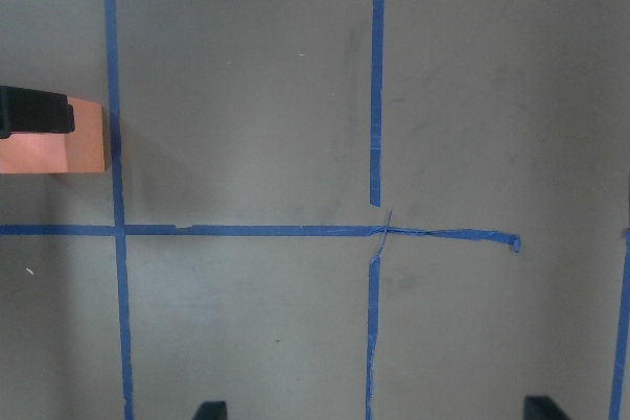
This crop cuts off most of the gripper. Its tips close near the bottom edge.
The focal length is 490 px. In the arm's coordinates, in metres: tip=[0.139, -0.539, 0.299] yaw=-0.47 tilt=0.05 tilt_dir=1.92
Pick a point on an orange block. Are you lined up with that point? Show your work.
Orange block: pixel (77, 150)
Where the gripper would land: (362, 271)
Error right in the image ≈ -0.244 m
Error up in the image ≈ 0.117 m
Image right, in the arm's axes = (cos(yaw), sin(yaw)) = (cos(-0.47), sin(-0.47)) = (0.892, -0.453)
Image up, in the arm's axes = (-sin(yaw), cos(yaw)) = (0.453, 0.892)
Move = error right · image right + error up · image up = -0.244 · (0.892, -0.453) + 0.117 · (0.453, 0.892) = (-0.165, 0.215) m
Target = tip + move = (0.139, -0.539) + (-0.165, 0.215) = (-0.026, -0.324) m
Length of the move = √((-0.165)² + 0.215²) = 0.271 m
Lined up (within 0.02 m)? 0.271 ≥ 0.02, so no
